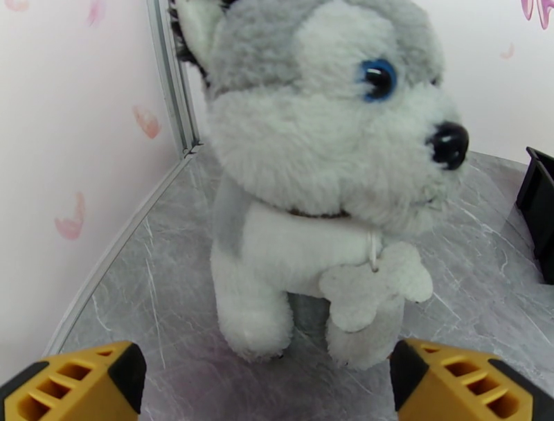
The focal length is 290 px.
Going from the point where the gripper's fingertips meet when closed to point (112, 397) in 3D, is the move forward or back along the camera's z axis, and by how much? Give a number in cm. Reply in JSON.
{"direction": "back", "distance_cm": 2.6}

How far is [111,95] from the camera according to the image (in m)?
0.313

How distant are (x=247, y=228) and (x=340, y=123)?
0.244 feet

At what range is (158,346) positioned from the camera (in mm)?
198

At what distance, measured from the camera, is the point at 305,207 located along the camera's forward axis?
0.106 m

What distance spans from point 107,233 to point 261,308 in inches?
10.43

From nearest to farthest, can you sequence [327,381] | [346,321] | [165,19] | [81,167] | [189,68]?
1. [346,321]
2. [327,381]
3. [81,167]
4. [165,19]
5. [189,68]

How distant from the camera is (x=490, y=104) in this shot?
1.069ft

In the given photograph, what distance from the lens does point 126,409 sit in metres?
0.070

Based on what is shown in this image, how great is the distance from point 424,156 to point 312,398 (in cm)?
16.3

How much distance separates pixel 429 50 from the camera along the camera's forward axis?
7.1 centimetres

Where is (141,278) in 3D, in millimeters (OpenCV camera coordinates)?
(-120, 57, 251)

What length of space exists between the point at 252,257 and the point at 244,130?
0.071m

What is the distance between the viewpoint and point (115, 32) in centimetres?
28.4

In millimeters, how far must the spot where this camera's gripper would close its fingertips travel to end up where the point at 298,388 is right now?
105

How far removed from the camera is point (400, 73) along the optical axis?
0.242 ft

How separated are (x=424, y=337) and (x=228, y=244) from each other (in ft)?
0.532

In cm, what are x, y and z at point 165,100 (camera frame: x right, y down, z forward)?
(-17.2, -19.2, 42.9)

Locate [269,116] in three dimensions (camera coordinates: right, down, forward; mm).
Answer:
(0, -31, 85)

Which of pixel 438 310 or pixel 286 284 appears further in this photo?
pixel 438 310

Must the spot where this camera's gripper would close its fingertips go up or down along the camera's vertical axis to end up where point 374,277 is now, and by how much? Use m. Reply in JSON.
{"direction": "up", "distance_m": 0.022}

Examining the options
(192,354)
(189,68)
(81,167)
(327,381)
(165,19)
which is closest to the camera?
(327,381)

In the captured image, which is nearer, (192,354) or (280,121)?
(280,121)

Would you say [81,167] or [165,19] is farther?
[165,19]

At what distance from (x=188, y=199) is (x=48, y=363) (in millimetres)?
286

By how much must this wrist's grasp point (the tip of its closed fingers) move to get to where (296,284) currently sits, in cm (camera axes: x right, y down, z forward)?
(1.1, -1.5, 5.3)

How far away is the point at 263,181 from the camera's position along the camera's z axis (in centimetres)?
10.1
